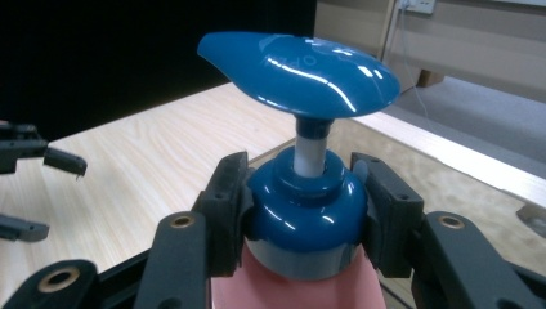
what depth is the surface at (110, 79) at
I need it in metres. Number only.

0.915

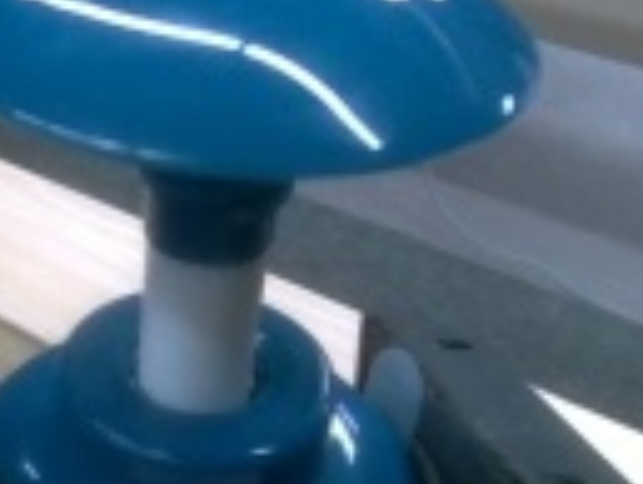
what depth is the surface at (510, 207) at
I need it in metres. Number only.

1.986

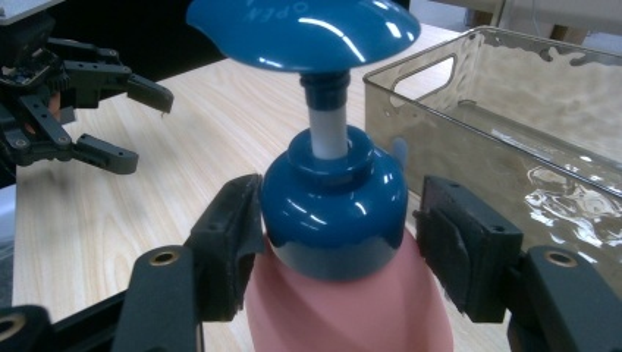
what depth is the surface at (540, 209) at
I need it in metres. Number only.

0.163

